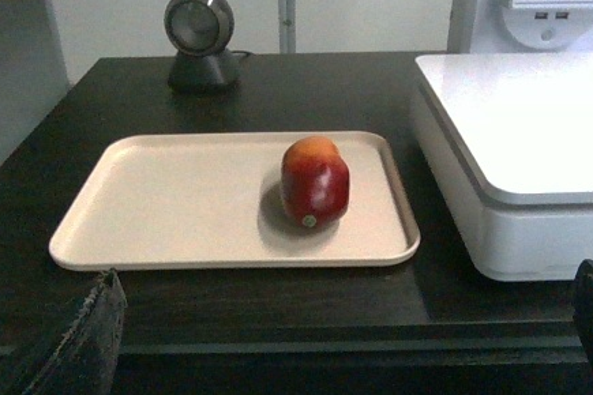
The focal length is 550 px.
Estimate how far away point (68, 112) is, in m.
0.702
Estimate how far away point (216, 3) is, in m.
0.715
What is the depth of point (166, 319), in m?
0.390
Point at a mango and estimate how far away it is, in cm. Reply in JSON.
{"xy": [315, 180], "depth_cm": 44.5}
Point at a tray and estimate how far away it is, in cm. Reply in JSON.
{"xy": [161, 210], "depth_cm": 50.4}
